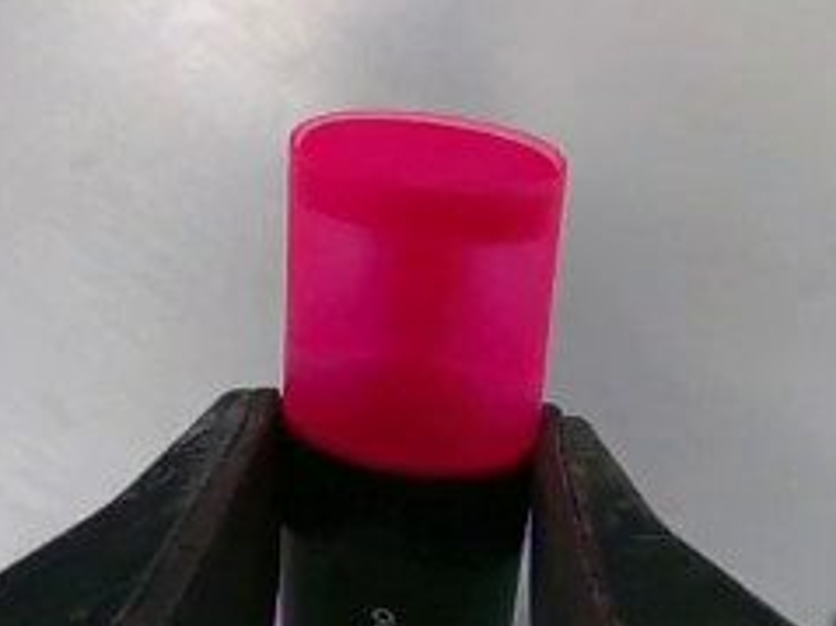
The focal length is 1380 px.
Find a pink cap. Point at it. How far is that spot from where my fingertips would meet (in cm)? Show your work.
Where the fingertips would meet: at (406, 435), depth ≈ 14.9 cm
Pink cap: at (428, 218), depth ≈ 12.6 cm
Ahead = object depth − fingertip depth = 12.6 − 14.9 = -2.3 cm
Right of the fingertips ≈ 0.3 cm
Down from the fingertips ≈ -2.2 cm
Straight-line distance = √(ahead² + right² + down²) = √((-2.3)² + 0.3² + (-2.2)²) = 3.2 cm
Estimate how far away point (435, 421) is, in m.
0.134
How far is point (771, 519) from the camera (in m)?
0.327
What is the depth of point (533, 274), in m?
0.133
